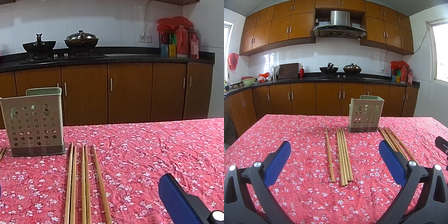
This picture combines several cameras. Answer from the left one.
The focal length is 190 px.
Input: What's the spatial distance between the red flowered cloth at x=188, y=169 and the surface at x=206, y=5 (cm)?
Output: 207.4 cm
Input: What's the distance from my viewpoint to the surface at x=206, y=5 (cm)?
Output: 169.8 cm
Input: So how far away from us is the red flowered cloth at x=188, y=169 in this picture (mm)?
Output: 373 mm
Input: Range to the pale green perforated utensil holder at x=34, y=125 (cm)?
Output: 38.3 cm
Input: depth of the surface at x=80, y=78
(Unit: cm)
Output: 152.8 cm
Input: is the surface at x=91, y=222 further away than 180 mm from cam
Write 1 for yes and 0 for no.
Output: 1
